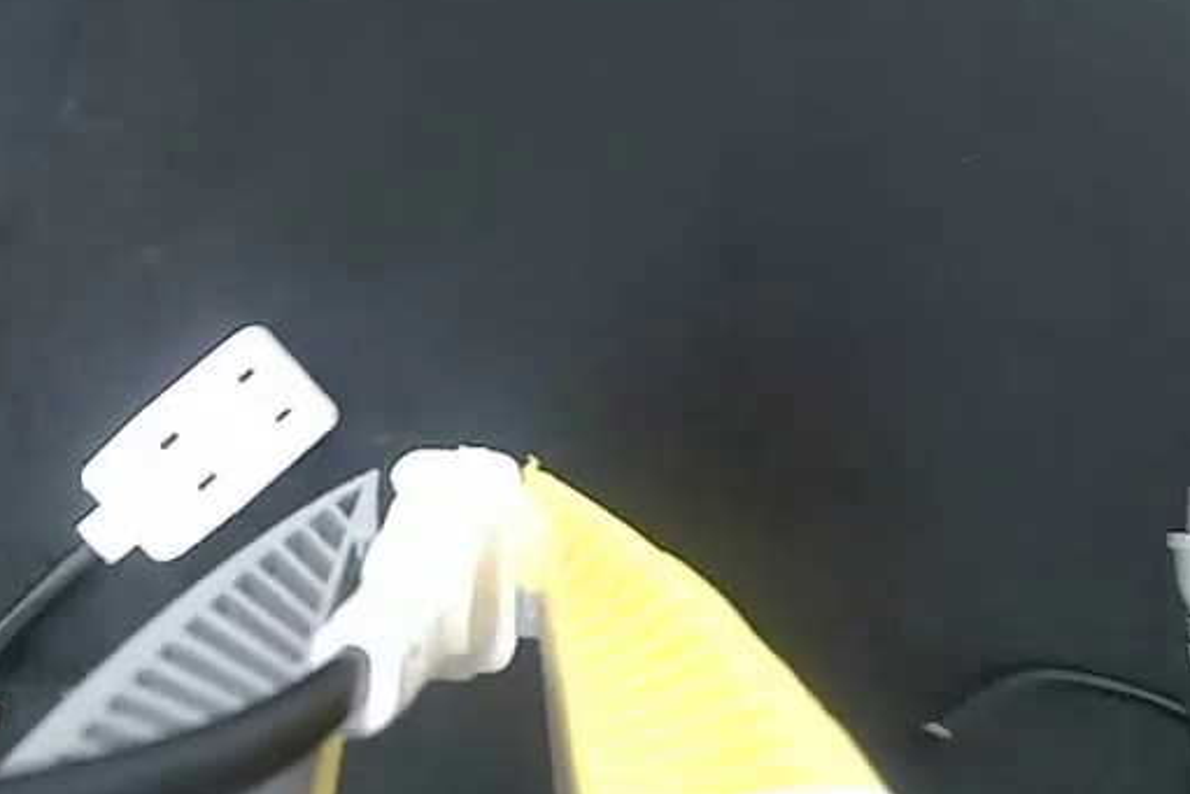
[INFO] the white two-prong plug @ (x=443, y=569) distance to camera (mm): 111
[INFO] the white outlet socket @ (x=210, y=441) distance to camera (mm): 241
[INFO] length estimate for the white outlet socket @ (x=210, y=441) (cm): 6.1
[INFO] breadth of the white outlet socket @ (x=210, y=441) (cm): 3.2
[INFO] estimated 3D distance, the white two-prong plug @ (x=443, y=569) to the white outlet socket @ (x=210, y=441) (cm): 14.2
